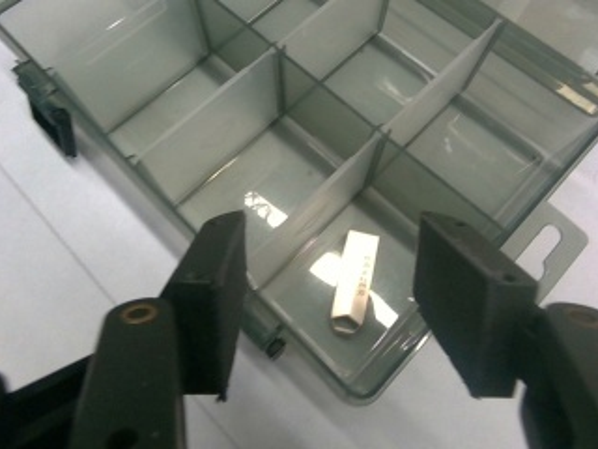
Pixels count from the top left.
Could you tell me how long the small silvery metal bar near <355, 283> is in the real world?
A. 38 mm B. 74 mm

A

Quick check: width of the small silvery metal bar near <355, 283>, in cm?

1.1 cm.

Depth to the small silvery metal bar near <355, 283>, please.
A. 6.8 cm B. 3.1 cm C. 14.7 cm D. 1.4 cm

C

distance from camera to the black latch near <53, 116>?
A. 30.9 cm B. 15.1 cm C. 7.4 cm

B

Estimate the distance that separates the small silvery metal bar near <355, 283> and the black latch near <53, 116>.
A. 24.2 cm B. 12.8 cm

B

